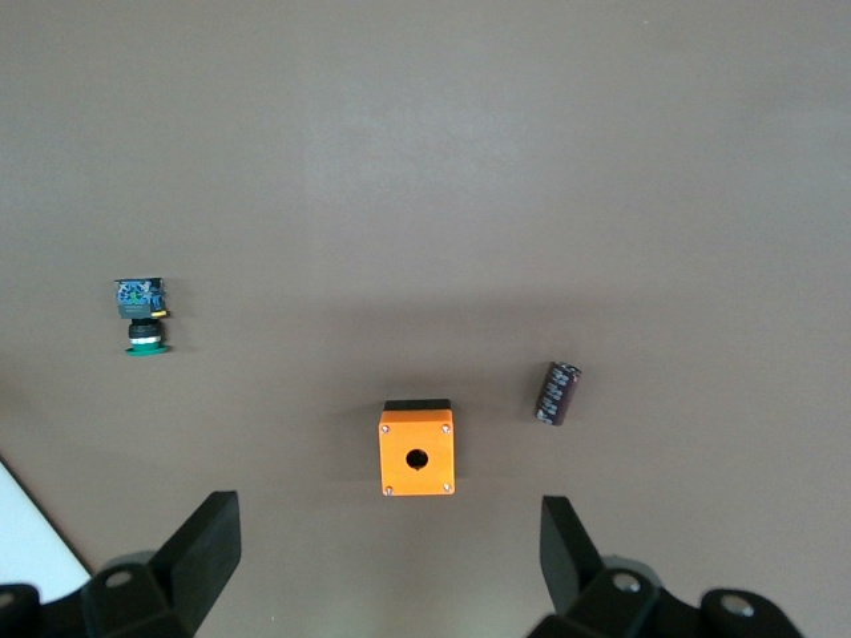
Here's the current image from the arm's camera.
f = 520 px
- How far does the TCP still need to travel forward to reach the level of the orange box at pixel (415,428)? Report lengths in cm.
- ~32.8 centimeters.
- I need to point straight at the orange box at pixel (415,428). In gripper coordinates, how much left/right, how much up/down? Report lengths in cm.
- 0.1 centimeters right, 8.3 centimeters down.
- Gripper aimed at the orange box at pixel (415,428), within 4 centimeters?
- No.
